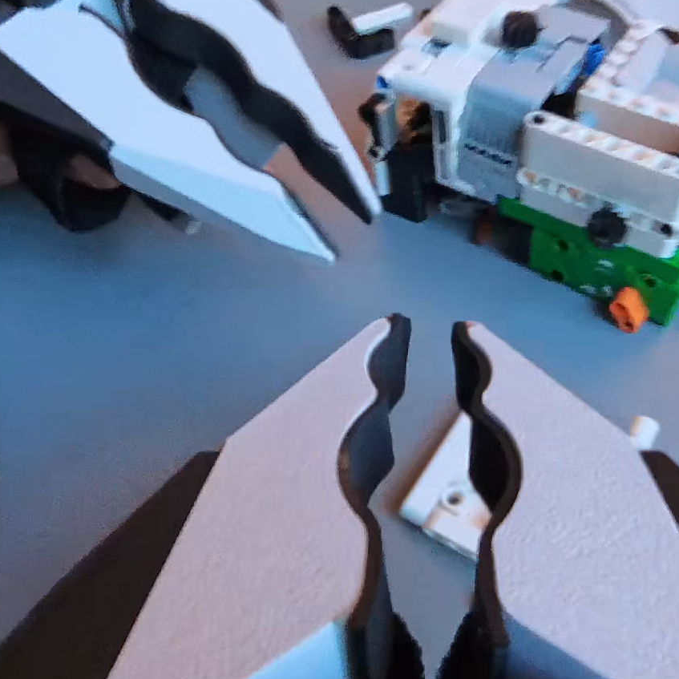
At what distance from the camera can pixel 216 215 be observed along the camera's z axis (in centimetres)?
19.6

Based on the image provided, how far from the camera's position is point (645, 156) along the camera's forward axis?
183 mm

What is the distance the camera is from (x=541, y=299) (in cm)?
23.6

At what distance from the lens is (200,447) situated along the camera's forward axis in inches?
8.73

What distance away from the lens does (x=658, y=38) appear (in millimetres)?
213

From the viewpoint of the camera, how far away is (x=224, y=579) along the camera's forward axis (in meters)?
0.076

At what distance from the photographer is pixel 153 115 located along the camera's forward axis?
0.191m

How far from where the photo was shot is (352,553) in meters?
0.077
